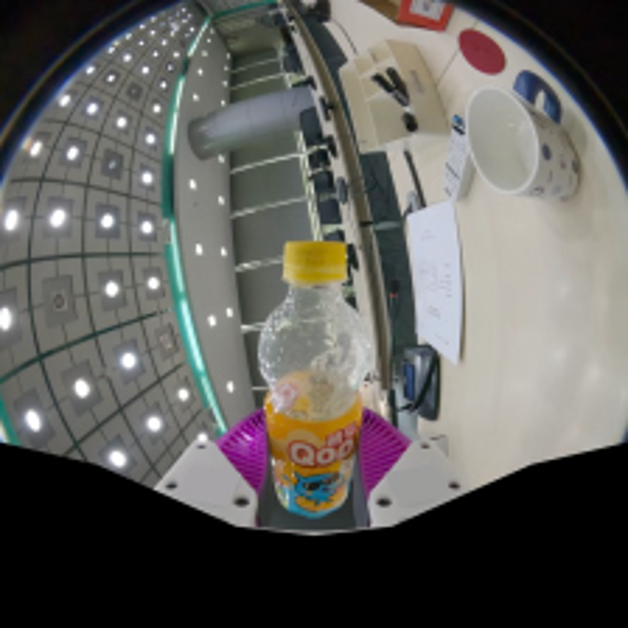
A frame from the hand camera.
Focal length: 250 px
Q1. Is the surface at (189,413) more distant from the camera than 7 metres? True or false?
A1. False.

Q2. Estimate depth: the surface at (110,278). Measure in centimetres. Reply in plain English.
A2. The distance between the lens and the surface at (110,278) is 174.3 centimetres.

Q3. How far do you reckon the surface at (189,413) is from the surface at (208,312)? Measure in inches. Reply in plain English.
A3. Between the surface at (189,413) and the surface at (208,312), the distance is 69.3 inches.

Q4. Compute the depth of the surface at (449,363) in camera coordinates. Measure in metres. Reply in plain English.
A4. The surface at (449,363) appears at a camera distance of 0.455 metres.

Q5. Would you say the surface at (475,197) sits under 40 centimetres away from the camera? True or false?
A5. True.

